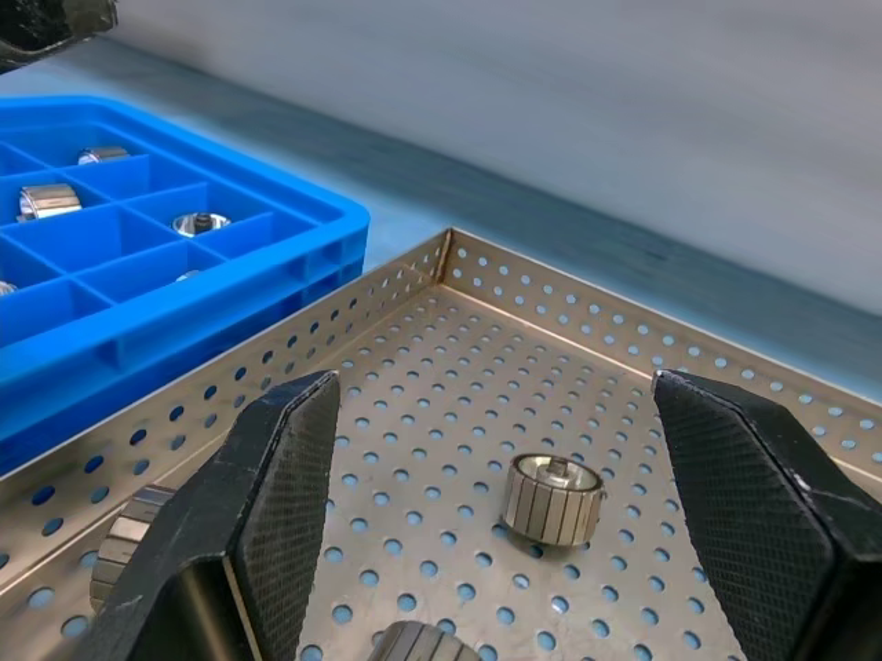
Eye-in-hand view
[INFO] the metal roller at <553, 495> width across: 1.4 inches
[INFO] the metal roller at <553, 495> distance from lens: 7.9 inches
